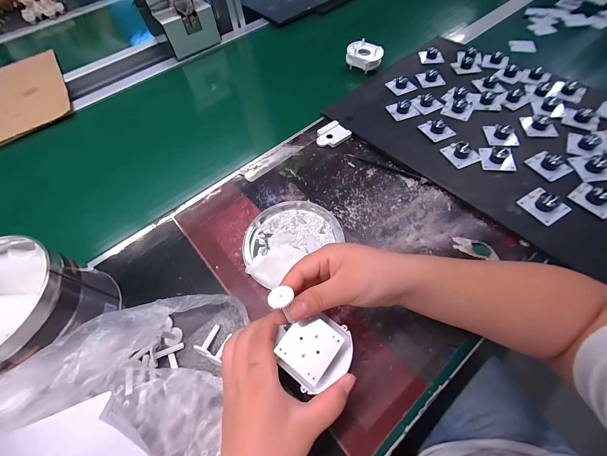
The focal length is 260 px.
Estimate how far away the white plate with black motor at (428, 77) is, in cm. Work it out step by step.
Edge pixels: (419, 83), (441, 75)
Physical size ≈ 4.4 cm
Apparent size = √((441 − 419)² + (83 − 75)²) = 23 px
Distance from the camera = focal length × physical size / apparent size = 260 × 4.4 / 23 = 49.7 cm
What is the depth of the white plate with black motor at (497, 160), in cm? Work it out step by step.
Edge pixels: (480, 159), (513, 159)
Physical size ≈ 4.8 cm
Apparent size = 513 − 480 = 33 px
Distance from the camera = focal length × physical size / apparent size = 260 × 4.8 / 33 = 37.8 cm
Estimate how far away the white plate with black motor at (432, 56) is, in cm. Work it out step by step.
Edge pixels: (418, 55), (442, 55)
Physical size ≈ 4.9 cm
Apparent size = 442 − 418 = 24 px
Distance from the camera = focal length × physical size / apparent size = 260 × 4.9 / 24 = 53.1 cm
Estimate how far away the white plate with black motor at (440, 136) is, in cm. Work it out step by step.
Edge pixels: (417, 127), (456, 134)
Physical size ≈ 6.4 cm
Apparent size = √((456 − 417)² + (134 − 127)²) = 40 px
Distance from the camera = focal length × physical size / apparent size = 260 × 6.4 / 40 = 41.6 cm
